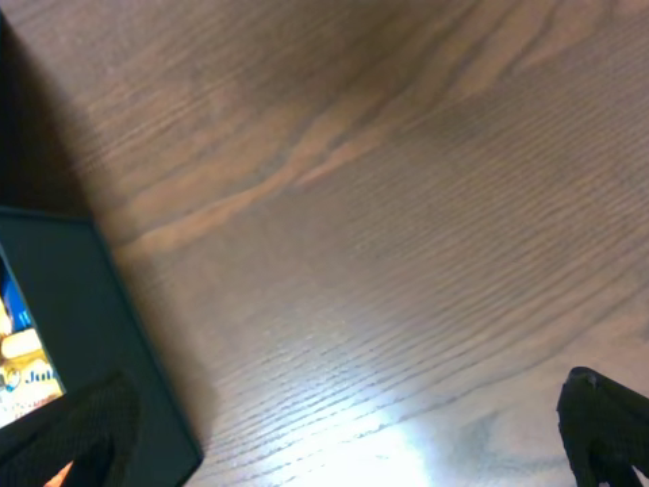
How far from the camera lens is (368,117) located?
27.9 cm

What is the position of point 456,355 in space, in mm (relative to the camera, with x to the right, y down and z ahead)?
(82, 69, 269)

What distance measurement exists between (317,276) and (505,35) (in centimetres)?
19.2

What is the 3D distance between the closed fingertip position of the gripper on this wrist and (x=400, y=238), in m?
0.189

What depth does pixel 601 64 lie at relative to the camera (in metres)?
0.258

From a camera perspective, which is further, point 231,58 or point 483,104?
point 231,58

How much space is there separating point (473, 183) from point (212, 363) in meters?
0.204

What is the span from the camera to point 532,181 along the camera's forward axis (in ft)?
0.864

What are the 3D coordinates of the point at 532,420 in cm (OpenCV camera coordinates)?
(12.7, 10.8, 26.2)

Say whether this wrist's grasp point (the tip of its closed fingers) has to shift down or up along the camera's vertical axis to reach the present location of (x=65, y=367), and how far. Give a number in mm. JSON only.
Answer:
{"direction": "down", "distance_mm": 28}

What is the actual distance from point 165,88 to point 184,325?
0.160m

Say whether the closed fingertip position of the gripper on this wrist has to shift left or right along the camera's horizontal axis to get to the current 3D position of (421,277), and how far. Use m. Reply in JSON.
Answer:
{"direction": "right", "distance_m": 0.057}

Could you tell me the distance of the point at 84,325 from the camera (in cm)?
25.1

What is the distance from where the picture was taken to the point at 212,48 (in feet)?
0.970

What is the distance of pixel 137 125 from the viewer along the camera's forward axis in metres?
0.303

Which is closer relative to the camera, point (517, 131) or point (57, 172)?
point (517, 131)

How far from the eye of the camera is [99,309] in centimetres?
26.9

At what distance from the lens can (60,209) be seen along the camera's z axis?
31.0cm

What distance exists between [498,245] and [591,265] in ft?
0.185

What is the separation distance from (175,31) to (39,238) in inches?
6.30

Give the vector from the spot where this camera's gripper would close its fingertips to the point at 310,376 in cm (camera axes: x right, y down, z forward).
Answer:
(-1.3, 5.1, 18.8)

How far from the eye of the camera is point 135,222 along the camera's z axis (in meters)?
0.302

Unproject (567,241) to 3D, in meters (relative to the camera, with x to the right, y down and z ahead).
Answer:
(0.148, -0.001, 0.260)

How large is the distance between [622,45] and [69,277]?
358mm

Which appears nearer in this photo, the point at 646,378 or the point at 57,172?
the point at 646,378
